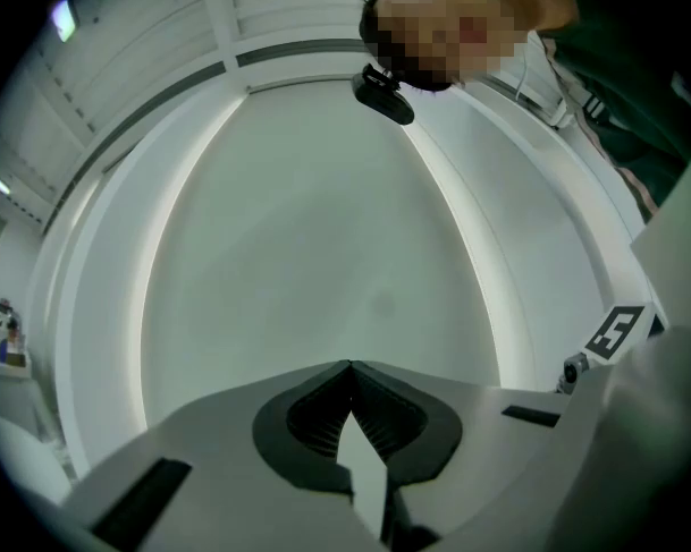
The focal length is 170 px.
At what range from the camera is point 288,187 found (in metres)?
0.354

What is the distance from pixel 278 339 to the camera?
0.260 meters

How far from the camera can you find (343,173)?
1.189 feet

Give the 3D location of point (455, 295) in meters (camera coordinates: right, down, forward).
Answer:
(0.193, 0.033, 0.269)

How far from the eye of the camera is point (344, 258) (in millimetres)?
295

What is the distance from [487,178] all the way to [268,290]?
41.9 cm

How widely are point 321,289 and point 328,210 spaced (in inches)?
6.32

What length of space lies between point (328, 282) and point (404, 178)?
29.8 centimetres

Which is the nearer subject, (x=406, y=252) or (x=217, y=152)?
(x=406, y=252)

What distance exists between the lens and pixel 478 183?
23.4cm

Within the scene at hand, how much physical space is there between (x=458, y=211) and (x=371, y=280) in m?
0.226

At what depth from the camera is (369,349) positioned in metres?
0.252

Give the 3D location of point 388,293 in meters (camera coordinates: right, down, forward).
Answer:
(0.071, 0.028, 0.276)

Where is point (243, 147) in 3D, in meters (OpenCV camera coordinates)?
(-0.327, -0.413, 0.430)

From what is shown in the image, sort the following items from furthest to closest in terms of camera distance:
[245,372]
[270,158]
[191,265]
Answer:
[270,158]
[191,265]
[245,372]

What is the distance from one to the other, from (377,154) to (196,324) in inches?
22.38

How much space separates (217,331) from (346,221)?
1.048 feet

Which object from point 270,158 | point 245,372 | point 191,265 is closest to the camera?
point 245,372

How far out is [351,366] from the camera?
0.319 feet

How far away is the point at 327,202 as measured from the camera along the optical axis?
335mm

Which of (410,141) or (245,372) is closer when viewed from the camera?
(245,372)

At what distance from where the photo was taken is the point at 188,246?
321mm

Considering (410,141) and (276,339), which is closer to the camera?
(276,339)
